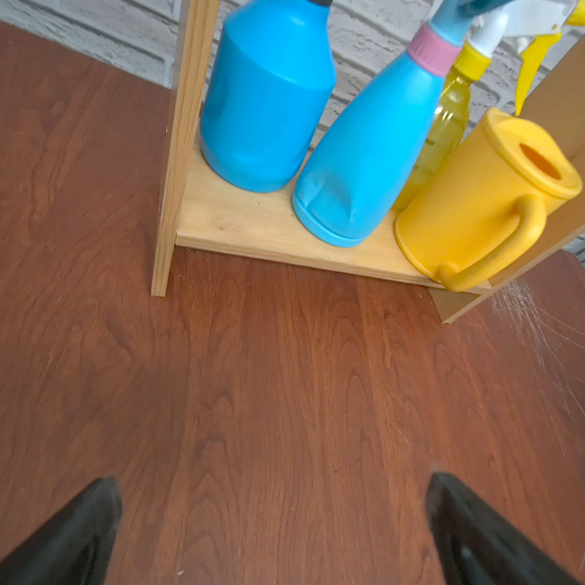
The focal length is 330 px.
Q1. Jaw opening for the yellow watering can near (467, 226)?
A1. roughly 0.098 m

Q2. what depth is the blue pump sprayer near (360, 163) at
A2. The blue pump sprayer near (360, 163) sits about 0.246 m away.

Q3. What's the distance from my viewpoint to the yellow watering can near (467, 226)?
A3. Somewhere near 0.285 m.

